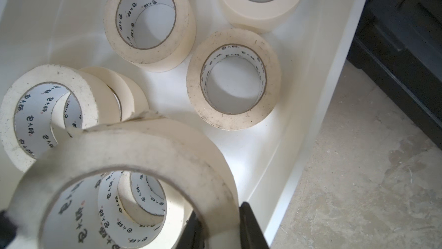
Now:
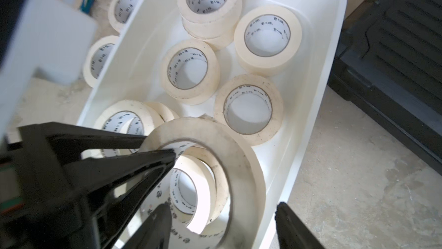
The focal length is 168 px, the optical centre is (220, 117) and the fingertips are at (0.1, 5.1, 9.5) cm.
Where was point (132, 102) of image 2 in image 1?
[59, 68]
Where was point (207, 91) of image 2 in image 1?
[176, 53]
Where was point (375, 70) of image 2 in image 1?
[413, 26]
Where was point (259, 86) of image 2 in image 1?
[249, 46]
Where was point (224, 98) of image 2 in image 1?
[201, 64]
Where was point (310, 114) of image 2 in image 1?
[322, 94]
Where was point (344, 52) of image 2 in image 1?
out of view
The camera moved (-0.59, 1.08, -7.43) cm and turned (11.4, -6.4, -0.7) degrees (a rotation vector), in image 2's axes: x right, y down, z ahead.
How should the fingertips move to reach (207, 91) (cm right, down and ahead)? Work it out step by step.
In image 1: (176, 53)
Lens distortion: small
With the camera's turn undone = (176, 53) rotated by (-11.4, 6.4, 0.7) degrees = (198, 90)
Disparity in x = 198 − 207 = -9 px, too small to triangulate
Depth ≈ 30.8 cm
Right of the camera ≈ -2.5 cm
Down from the camera ≈ -4.3 cm
From the fingertips = (right, down, depth) − fingertips = (-2.5, -4.3, 30.8) − (0.1, 5.1, 9.5) = (-2.6, -9.4, 21.3) cm
Would the fingertips close on that exact spot? no
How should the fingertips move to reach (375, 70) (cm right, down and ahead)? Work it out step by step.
In image 1: (413, 26)
Lens distortion: small
With the camera's turn undone = (413, 26) rotated by (-11.4, 6.4, 0.7) degrees = (443, 58)
Disparity in x = 443 − 375 = 68 px
Pixels from centre = 443 − 220 = 223 px
Depth = (focal length × move right − pixels from centre × move ahead) / disparity = (168 × (-0.59) − 223 × (-7.43)) / 68 = (-99.12 − (-1656.89)) / 68 = 1557.77 / 68 = 22.9 cm
Right of the camera ≈ 21.2 cm
Down from the camera ≈ -5.9 cm
From the fingertips = (right, down, depth) − fingertips = (21.2, -5.9, 22.9) − (0.1, 5.1, 9.5) = (21.1, -11.0, 13.4) cm
Would the fingertips close on that exact spot? no
